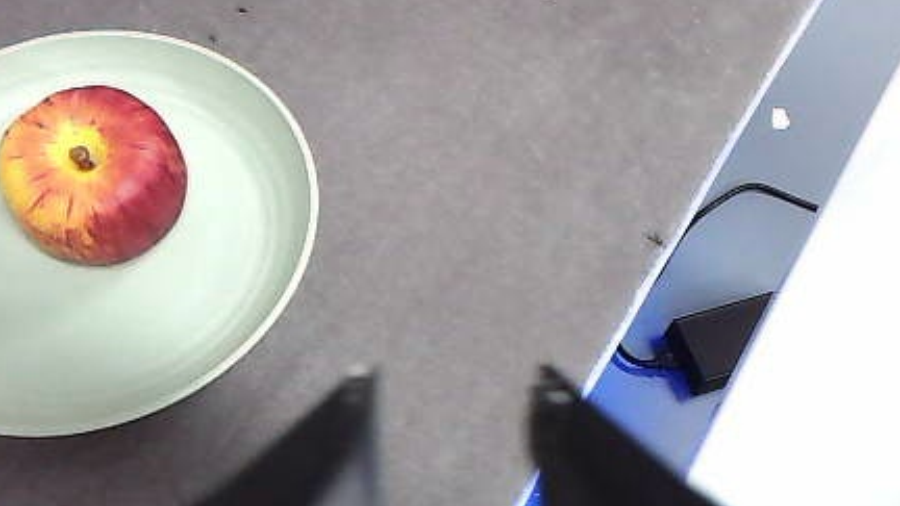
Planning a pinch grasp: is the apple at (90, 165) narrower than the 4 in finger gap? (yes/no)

Yes.

